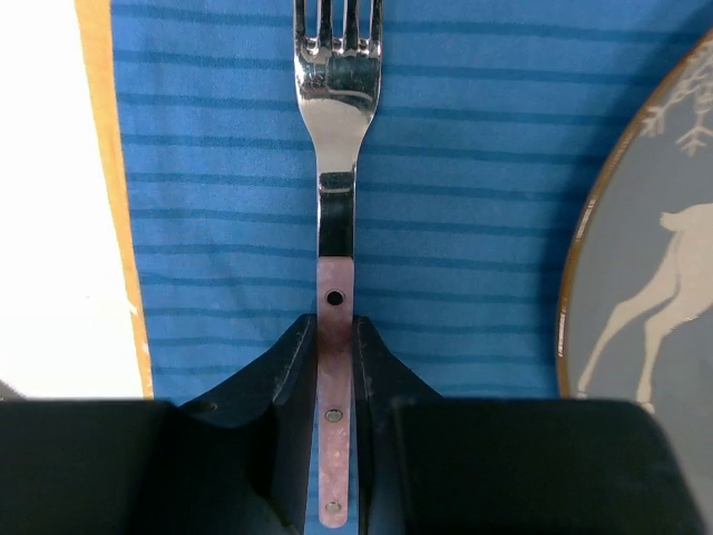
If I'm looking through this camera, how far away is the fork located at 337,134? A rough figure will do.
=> It's roughly 5in from the lens.
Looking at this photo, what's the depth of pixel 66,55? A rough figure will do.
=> I'd estimate 5in.
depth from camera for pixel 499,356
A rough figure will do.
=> 6in.
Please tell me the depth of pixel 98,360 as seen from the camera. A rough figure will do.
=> Close to 6in.
